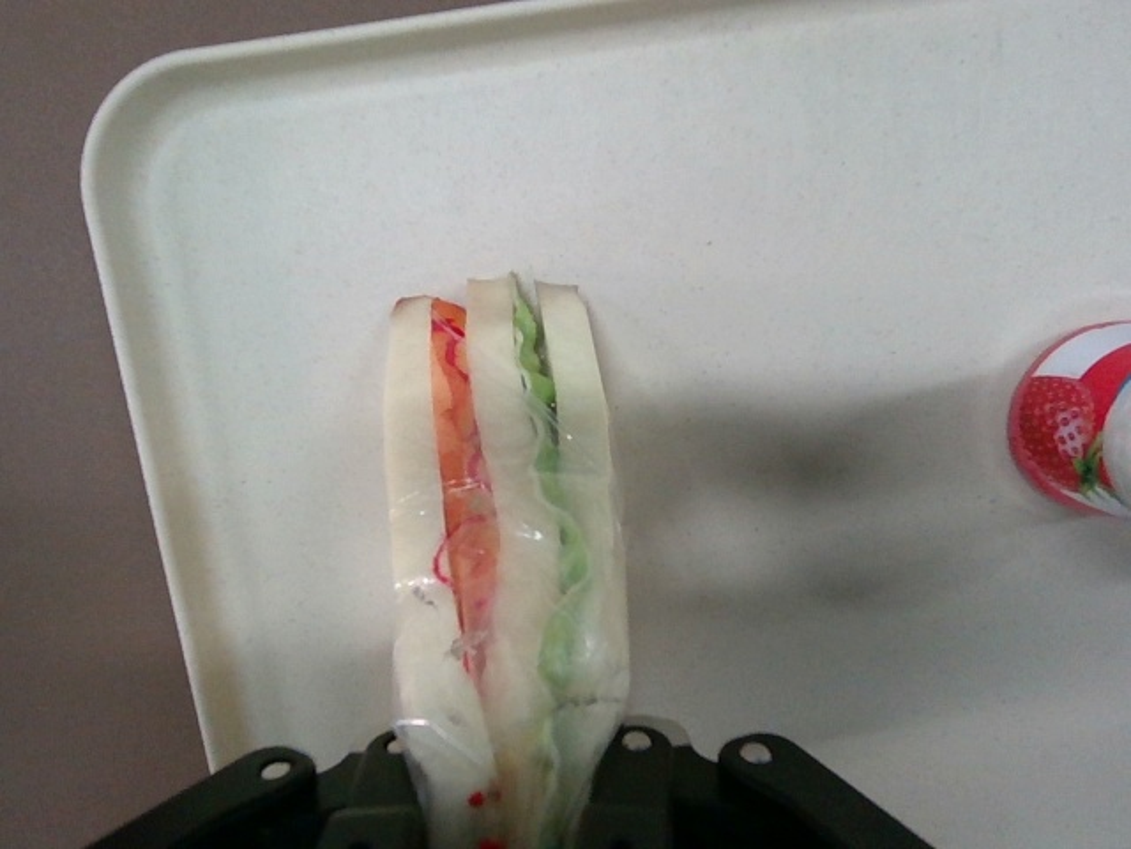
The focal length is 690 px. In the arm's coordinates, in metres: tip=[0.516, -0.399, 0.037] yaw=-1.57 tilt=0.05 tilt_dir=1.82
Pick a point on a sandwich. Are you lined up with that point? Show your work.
Sandwich: at (513, 789)
Spot straight below the gripper: (532, 598)
Gap right in the picture ≈ 0.006 m, ignoring height (the point only appears left of the landing spot because of the viewpoint)
Gap up in the picture ≈ 0.011 m, ignoring height (the point only appears below the landing spot because of the viewpoint)
Picture right, in the arm's axes = (cos(yaw), sin(yaw)) = (cos(-1.57), sin(-1.57)) = (0.001, -1.000)
Picture up, in the arm's axes = (-sin(yaw), cos(yaw)) = (1.000, 0.001)
Move = gap right · picture right + gap up · picture up = 0.006 · (0.001, -1.000) + 0.011 · (1.000, 0.001) = (0.011, -0.006) m
New position = tip + move = (0.516, -0.399) + (0.011, -0.006) = (0.527, -0.405) m
Distance to move = √(0.011² + (-0.006)²) = 0.013 m
Lined up (within 0.02 m)? 0.013 < 0.02, so yes
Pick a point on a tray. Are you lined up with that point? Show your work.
Tray: at (796, 213)
Spot straight below the gripper: (532, 598)
Gap right in the picture ≈ 0.070 m
Gap up in the picture ≈ 0.105 m
Picture right, in the arm's axes = (cos(yaw), sin(yaw)) = (cos(-1.57), sin(-1.57)) = (0.001, -1.000)
Picture up, in the arm's axes = (-sin(yaw), cos(yaw)) = (1.000, 0.001)
Move = gap right · picture right + gap up · picture up = 0.070 · (0.001, -1.000) + 0.105 · (1.000, 0.001) = (0.105, -0.070) m
New position = tip + move = (0.516, -0.399) + (0.105, -0.070) = (0.621, -0.469) m
Distance to move = √(0.105² + (-0.070)²) = 0.126 m
Lined up (within 0.02 m)? 0.126 ≥ 0.02, so no
